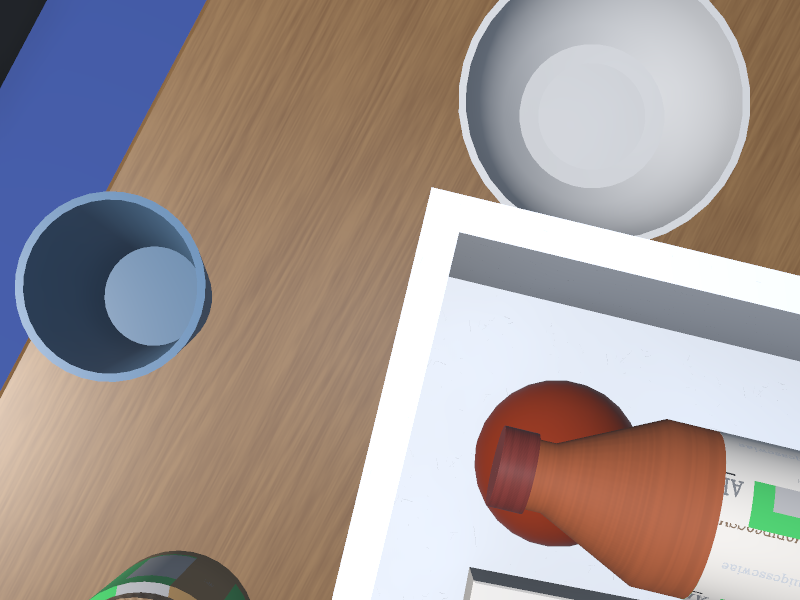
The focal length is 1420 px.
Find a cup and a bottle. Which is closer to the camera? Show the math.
Cup: at (111, 287), depth ≈ 60.7 cm
Bottle: at (665, 506), depth ≈ 48.7 cm
Compare the depths: 48.7 < 60.7
Answer: bottle
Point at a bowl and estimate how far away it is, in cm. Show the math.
Location: (605, 109)
Opposite edges: (460, 119), (748, 119)
Span in pixels = 748 - 460 = 288 px
Real span ≈ 11.6 cm
Distance = focal length * real span / span in pixels = 1420 * 11.6 / 288 = 57.2 cm
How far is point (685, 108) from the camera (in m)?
0.60
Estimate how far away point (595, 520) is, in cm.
49.8
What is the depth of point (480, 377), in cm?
60.6
